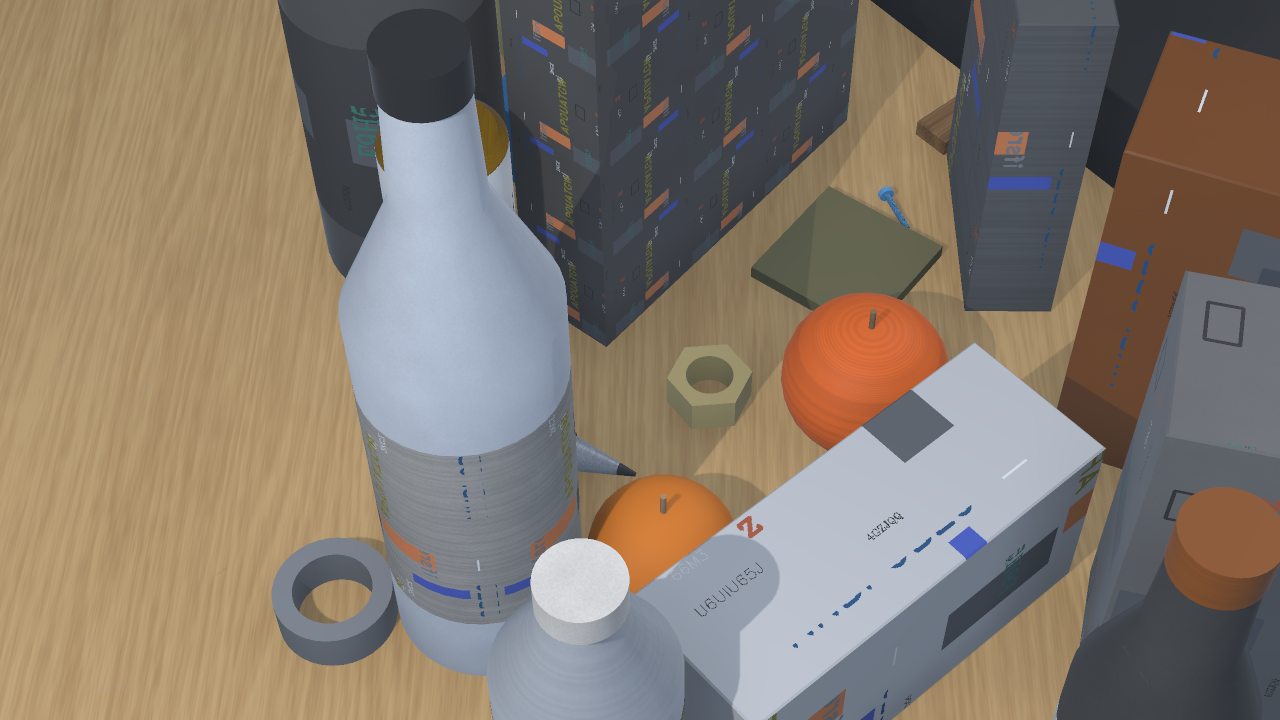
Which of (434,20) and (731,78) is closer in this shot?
(434,20)

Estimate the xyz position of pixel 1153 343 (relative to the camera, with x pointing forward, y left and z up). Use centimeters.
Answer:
(77.2, -20.1, 0.6)

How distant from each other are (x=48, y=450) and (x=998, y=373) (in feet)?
1.33

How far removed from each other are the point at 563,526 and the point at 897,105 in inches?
13.55

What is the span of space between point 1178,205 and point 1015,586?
6.35 inches

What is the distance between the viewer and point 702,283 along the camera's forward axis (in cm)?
90.5

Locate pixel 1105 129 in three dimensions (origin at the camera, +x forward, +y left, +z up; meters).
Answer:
(0.920, -0.217, 0.107)

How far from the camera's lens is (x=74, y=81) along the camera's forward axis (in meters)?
0.99

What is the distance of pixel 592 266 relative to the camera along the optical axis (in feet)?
2.77

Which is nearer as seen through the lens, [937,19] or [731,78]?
[731,78]

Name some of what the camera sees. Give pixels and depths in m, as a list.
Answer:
- box (884, 554): 0.709 m

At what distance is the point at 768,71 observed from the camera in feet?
2.85

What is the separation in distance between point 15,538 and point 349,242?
191 millimetres

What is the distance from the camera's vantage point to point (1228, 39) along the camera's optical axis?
92.3 cm

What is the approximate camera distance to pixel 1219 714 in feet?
1.93

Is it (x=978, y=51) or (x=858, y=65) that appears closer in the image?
(x=978, y=51)

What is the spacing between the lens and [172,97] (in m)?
0.98

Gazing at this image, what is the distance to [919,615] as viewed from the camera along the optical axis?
2.333ft
